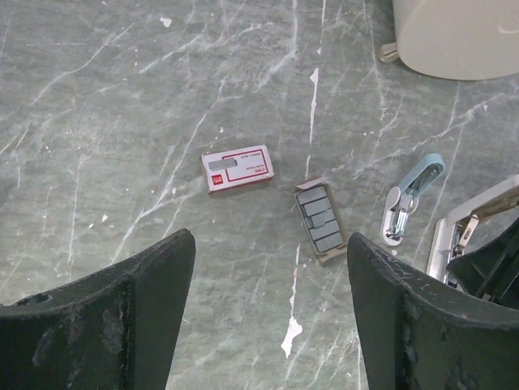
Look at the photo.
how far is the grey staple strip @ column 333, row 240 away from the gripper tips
roughly 24.1cm
